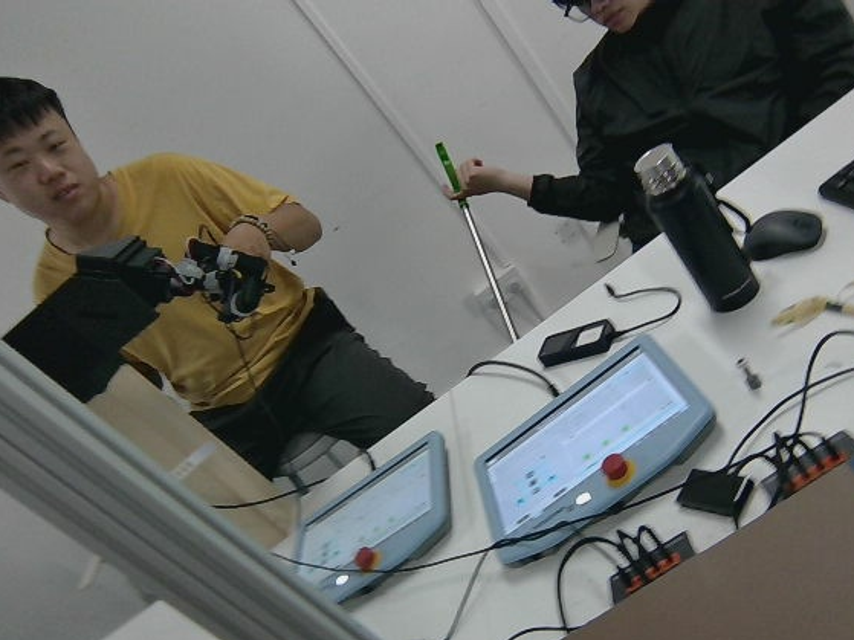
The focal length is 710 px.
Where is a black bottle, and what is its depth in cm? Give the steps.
Location: (683, 205)
Edge pixels: (652, 149), (737, 308)
Span in pixels = √((737 − 652)² + (308 − 149)²) = 180 px
Actual span ≈ 22.8 cm
Distance = focal length × actual span / span in pixels = 710 × 22.8 / 180 = 89.9 cm
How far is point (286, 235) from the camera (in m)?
1.413
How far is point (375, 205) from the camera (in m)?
2.504
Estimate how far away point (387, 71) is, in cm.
232.0
